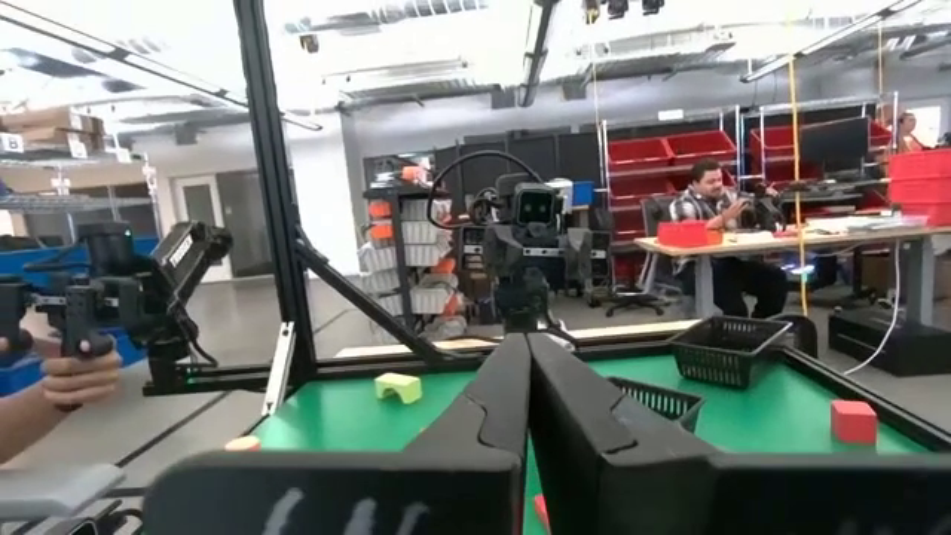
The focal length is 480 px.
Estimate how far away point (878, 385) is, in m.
2.368
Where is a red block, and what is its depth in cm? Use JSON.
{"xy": [853, 415], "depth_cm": 45.6}
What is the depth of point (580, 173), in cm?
464.8
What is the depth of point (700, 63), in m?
4.788
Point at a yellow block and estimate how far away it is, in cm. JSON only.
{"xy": [394, 384], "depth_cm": 66.3}
